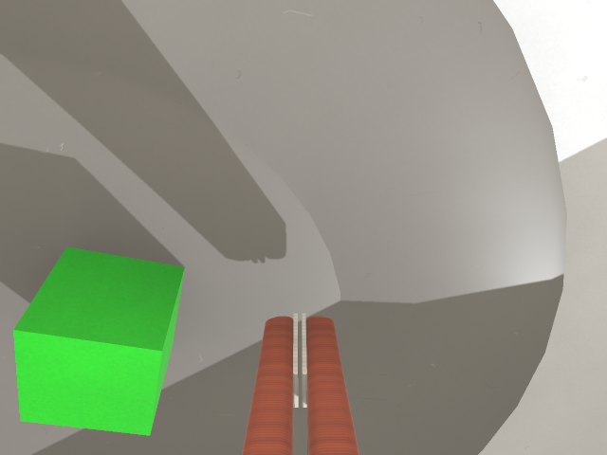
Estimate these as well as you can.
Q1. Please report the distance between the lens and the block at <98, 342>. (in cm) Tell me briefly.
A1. Approximately 10.1 cm.

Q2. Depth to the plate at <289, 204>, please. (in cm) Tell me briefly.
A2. Close to 11.9 cm.

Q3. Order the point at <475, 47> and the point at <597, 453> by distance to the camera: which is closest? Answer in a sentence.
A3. It looks like the point at <475, 47> is nearer.

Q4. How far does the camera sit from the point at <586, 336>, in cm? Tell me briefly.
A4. Close to 15.3 cm.

